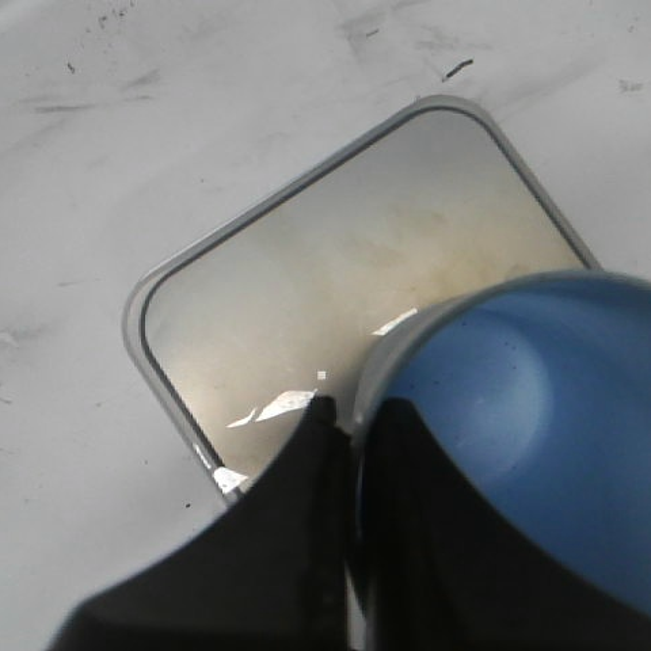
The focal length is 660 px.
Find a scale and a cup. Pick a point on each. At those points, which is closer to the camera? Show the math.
Scale: pixel (341, 271), depth ≈ 21.3 cm
Cup: pixel (597, 434), depth ≈ 16.6 cm
Comparison: 16.6 < 21.3
Answer: cup
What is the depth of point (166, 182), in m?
0.255
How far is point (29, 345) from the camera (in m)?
0.248
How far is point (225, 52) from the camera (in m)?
0.262
